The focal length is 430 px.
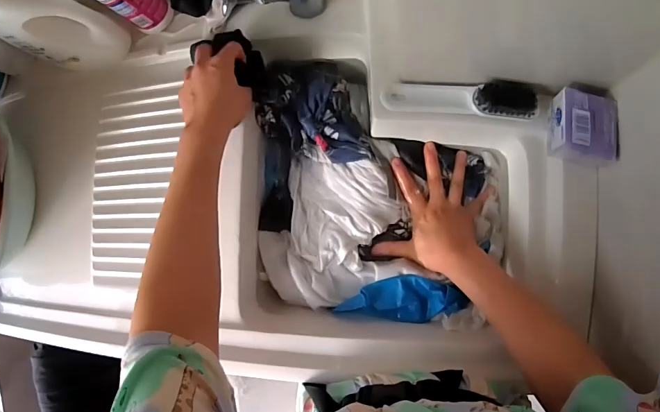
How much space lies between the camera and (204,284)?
1.238 feet

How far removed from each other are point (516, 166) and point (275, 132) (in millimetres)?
335

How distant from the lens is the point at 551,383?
364mm

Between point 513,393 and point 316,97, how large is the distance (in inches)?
18.42

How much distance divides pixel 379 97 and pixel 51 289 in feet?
1.959

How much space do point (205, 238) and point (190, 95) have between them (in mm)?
183

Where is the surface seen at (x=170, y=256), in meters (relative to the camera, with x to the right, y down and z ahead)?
(-0.144, 0.042, 0.365)

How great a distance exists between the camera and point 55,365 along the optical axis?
0.805m

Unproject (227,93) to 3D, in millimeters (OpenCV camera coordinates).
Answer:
(-112, -129, 461)

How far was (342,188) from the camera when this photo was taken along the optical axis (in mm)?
580

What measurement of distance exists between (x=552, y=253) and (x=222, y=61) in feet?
1.495

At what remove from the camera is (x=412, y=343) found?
0.519 meters

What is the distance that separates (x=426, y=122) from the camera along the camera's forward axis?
0.526 meters

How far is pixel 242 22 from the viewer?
564mm

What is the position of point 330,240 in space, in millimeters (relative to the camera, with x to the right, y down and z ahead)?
(1, 47, 582)

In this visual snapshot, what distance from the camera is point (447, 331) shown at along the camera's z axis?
52.7 cm

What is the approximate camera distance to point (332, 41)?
56.1cm
